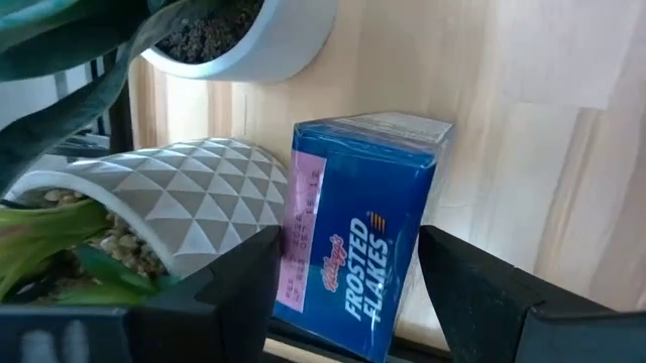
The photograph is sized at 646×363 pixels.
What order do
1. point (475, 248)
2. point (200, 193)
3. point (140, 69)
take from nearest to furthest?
point (475, 248) < point (200, 193) < point (140, 69)

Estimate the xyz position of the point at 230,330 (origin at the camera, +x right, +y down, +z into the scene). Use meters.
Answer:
(-0.018, 0.028, 0.062)

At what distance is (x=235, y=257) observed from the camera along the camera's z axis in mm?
78

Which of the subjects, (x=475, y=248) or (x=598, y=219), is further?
(x=598, y=219)

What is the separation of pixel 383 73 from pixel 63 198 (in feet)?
0.56

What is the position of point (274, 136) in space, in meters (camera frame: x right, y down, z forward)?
(-0.035, -0.033, 0.224)

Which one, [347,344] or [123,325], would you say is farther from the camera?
[347,344]

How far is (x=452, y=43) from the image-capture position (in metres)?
0.18

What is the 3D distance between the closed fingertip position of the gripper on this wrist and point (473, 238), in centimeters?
11.9

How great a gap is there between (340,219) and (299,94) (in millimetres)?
138

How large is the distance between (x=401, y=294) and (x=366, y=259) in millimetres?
15

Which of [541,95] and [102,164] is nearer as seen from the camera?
[102,164]

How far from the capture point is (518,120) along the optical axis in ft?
0.57

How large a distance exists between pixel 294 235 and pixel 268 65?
0.346 feet

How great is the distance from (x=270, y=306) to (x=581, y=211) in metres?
0.18

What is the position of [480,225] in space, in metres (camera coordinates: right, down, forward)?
(0.093, 0.024, 0.194)

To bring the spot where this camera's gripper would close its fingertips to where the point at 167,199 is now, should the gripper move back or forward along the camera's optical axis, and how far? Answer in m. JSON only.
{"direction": "forward", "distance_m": 0.024}

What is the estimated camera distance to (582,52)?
0.521 feet

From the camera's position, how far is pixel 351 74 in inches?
7.73

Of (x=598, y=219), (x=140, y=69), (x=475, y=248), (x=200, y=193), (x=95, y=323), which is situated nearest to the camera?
(x=95, y=323)

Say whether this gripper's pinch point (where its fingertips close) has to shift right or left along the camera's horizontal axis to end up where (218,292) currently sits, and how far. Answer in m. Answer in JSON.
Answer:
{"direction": "left", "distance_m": 0.030}

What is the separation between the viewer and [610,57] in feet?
0.51

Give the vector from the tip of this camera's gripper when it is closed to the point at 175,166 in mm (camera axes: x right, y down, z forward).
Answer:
(-80, -27, 43)

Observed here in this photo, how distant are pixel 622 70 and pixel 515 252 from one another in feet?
0.35

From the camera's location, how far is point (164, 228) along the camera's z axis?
0.406 ft

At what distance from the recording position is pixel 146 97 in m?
0.25

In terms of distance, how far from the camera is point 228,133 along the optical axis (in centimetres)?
23.4
